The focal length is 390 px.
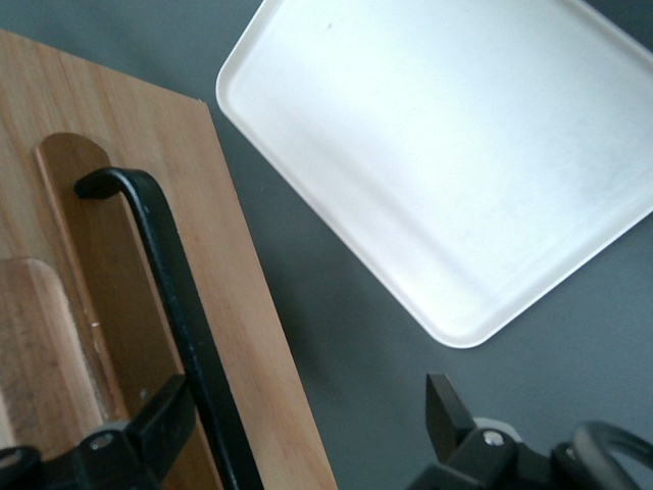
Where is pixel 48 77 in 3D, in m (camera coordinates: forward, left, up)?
(0.178, 0.129, 0.077)

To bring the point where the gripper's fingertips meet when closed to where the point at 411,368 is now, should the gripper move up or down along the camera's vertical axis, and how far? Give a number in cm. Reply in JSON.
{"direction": "down", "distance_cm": 6.9}

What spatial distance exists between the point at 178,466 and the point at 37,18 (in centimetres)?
64.0

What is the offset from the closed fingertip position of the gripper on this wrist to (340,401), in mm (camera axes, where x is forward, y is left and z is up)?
(272, -20, -117)

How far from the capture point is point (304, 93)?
1.300 ft

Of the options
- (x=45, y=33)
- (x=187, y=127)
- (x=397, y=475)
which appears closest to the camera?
(x=187, y=127)

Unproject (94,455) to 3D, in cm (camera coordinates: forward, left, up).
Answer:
(9.3, 5.6, -5.0)

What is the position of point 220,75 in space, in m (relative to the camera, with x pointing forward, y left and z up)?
(0.425, 0.120, 0.185)

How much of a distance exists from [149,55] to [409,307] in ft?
1.37

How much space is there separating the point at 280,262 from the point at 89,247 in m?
0.28

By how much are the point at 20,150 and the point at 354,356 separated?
33.6cm

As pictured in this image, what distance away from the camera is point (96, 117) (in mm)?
191

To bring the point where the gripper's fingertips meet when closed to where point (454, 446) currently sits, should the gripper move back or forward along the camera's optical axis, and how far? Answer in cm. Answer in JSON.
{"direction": "back", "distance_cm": 5.0}

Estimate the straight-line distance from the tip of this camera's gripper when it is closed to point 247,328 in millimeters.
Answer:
85

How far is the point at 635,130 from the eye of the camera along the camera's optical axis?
298mm

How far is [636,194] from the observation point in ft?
0.99

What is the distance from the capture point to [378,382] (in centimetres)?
40.7

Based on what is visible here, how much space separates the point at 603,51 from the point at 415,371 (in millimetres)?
315

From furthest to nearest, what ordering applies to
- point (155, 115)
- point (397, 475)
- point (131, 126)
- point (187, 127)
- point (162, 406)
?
point (397, 475) > point (187, 127) > point (155, 115) > point (131, 126) > point (162, 406)

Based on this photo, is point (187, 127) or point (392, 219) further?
point (392, 219)

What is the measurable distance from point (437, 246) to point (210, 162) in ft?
0.70

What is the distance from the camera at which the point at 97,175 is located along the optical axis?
15.7cm

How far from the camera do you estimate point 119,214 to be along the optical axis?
0.17 m

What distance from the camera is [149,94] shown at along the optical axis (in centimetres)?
23.3

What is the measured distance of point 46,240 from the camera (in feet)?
0.48

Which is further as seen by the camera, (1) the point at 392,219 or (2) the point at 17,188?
(1) the point at 392,219

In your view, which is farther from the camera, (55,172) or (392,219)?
(392,219)
